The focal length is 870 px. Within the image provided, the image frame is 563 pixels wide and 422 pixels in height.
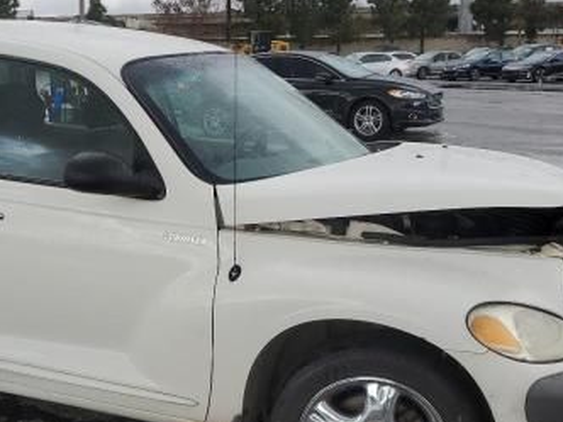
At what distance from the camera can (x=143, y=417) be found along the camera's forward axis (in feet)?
11.2

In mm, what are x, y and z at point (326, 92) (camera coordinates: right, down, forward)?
(809, -2175, 16414)

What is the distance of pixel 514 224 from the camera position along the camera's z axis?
3.31 meters

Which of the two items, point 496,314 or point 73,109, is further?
point 73,109

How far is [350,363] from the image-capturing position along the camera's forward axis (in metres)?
3.11

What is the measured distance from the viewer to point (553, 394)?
114 inches

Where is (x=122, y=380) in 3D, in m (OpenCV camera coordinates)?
(-0.63, 0.67, 3.38)

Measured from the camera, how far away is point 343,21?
2930 inches

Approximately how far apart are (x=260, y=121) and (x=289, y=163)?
0.34 meters

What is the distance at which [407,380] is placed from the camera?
9.97 ft

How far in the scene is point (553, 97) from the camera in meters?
29.5

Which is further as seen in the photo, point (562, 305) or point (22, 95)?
point (22, 95)

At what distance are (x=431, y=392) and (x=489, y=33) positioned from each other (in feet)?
257

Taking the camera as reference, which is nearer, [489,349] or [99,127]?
[489,349]

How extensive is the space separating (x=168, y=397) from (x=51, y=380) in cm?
55

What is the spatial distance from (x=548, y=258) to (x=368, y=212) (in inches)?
25.2

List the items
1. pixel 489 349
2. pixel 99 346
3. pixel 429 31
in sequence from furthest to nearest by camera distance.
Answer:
1. pixel 429 31
2. pixel 99 346
3. pixel 489 349

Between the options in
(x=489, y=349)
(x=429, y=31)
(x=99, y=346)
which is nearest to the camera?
(x=489, y=349)

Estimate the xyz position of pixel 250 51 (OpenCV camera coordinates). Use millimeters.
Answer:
(-221, -1085, 6052)

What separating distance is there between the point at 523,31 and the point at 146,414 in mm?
81897

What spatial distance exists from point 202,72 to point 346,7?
72243 millimetres

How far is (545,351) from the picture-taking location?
298 centimetres

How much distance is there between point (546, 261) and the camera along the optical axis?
3115 mm
